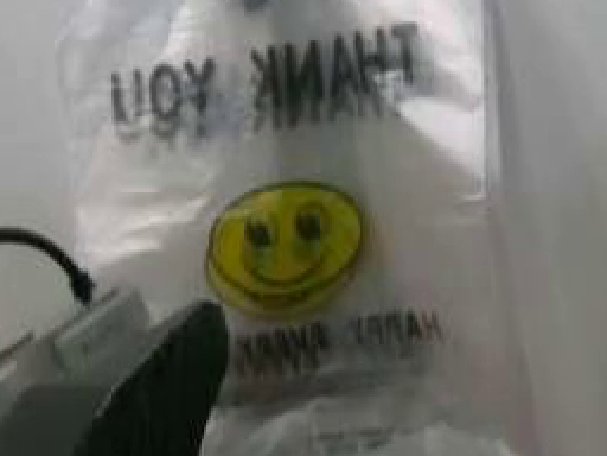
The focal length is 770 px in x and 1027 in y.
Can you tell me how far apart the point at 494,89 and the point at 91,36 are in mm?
291

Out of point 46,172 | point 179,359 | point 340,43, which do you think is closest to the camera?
point 179,359

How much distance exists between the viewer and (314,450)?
559 millimetres

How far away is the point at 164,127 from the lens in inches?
22.66

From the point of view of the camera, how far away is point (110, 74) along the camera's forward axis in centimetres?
59.1

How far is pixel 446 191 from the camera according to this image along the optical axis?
1.629 feet

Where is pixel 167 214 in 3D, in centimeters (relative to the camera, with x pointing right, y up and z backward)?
(-9.2, 0.6, -57.8)

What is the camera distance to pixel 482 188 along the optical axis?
1.572ft

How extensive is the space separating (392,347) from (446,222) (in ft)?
0.282

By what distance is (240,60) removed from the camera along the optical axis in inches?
21.73

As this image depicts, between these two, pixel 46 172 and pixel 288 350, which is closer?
pixel 288 350

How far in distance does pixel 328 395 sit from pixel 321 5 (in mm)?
204

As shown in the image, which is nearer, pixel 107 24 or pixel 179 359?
pixel 179 359

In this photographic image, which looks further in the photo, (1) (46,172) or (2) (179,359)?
(1) (46,172)

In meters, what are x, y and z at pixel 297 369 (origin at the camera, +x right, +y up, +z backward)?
(-0.002, -0.077, -0.565)

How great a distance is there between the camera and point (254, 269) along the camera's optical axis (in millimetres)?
558

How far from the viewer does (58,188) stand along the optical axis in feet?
2.181

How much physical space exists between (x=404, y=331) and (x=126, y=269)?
203 mm

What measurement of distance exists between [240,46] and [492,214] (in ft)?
0.638

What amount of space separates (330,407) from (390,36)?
202 mm

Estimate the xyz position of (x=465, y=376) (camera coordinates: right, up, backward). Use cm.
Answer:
(11.1, -7.6, -51.3)

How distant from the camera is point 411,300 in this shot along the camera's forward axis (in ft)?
1.750

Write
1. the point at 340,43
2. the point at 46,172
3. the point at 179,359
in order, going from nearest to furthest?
the point at 179,359
the point at 340,43
the point at 46,172
